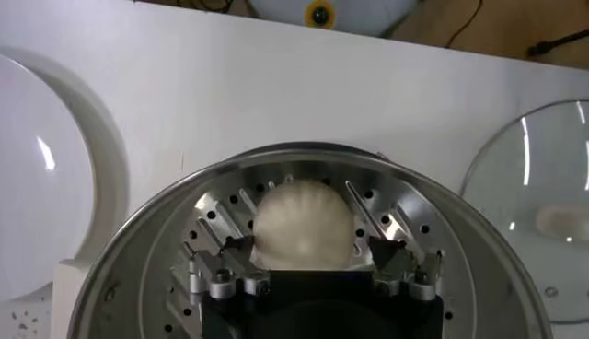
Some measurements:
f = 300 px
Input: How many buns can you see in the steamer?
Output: There is one bun in the steamer.
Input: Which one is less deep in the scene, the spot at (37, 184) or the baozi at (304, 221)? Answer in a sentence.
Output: That's the baozi.
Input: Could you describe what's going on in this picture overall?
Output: A black gripper with metal joints is reaching into a round metal steamer with a perforated base, where a pale, pleated bun sits between its fingers. The steamer stands on a white table, with a white round dish to the left and a clear glass lid to the right. Beyond the table's far edge, some cables and a pale object with a yellow and black round part are visible.
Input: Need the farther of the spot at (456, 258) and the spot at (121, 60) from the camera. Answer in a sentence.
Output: The spot at (121, 60) is farther.
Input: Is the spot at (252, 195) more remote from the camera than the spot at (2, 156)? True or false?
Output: false
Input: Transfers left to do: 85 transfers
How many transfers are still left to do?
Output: There are 85 transfers left to do.
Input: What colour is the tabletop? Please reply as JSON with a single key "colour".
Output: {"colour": "white"}
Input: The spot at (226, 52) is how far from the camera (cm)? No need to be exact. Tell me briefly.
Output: 37cm, roughly.
